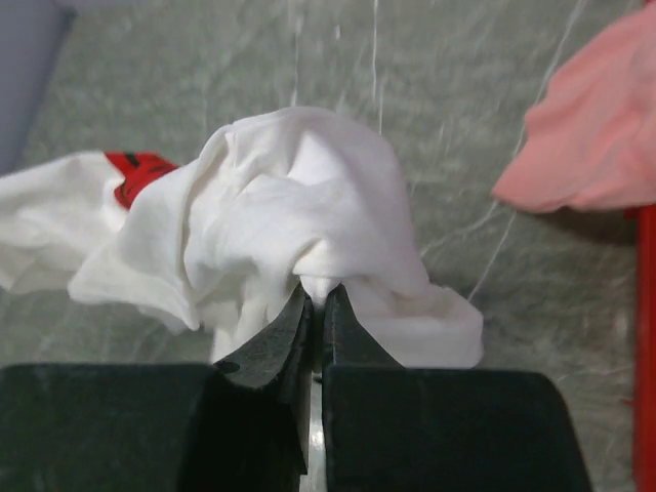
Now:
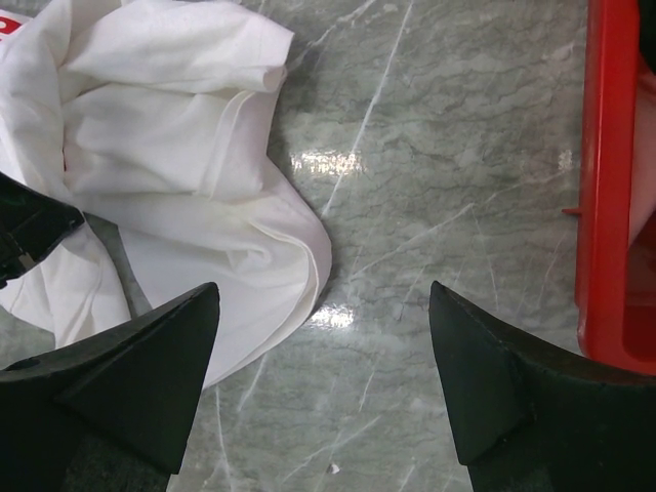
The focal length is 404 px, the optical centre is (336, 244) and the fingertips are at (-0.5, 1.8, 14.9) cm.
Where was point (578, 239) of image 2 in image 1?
[633, 426]
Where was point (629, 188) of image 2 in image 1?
out of view
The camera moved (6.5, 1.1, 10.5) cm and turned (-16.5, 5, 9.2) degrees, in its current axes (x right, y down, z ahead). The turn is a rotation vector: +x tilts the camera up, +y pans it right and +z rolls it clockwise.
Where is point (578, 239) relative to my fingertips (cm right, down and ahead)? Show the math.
In image 1: (633, 426)
Lens distortion: small, but the parallax is too slight for a reliable depth
Estimated depth ≈ 21.9 cm
Right of the camera ≈ 13.3 cm
Down from the camera ≈ -0.3 cm
Offset = (right, down, depth) − fingertips = (13.3, -0.3, 21.9) − (-0.5, 1.8, 14.9) = (13.8, -2.1, 7.0) cm
If I closed now, would that point be between the fingertips? no
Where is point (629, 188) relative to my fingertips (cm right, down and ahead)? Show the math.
In image 1: out of view, so can't triangulate
Estimated depth ≈ 16.1 cm
Right of the camera ≈ 11.9 cm
Down from the camera ≈ -2.3 cm
Offset = (right, down, depth) − fingertips = (11.9, -2.3, 16.1) − (-0.5, 1.8, 14.9) = (12.4, -4.1, 1.2) cm
If I closed now, would that point be between the fingertips? no
